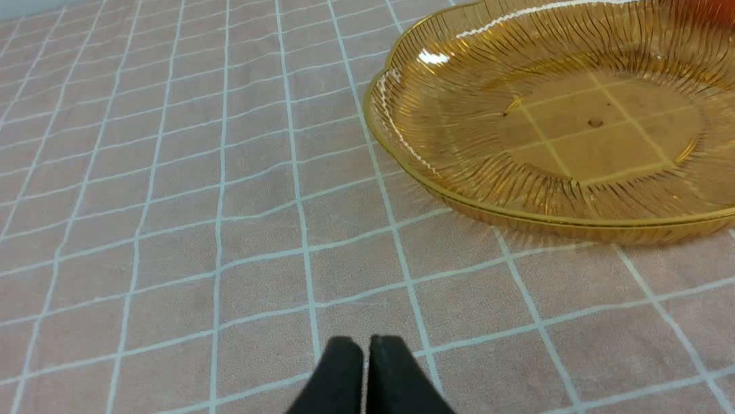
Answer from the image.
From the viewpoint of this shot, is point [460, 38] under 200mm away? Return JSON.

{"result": false}

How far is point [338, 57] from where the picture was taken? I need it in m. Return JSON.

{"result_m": 0.478}

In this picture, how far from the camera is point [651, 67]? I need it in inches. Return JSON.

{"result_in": 14.8}

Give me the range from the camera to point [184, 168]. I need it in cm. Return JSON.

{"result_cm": 40.2}

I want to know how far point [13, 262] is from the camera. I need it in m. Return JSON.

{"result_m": 0.362}

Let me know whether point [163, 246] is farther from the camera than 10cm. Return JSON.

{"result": true}

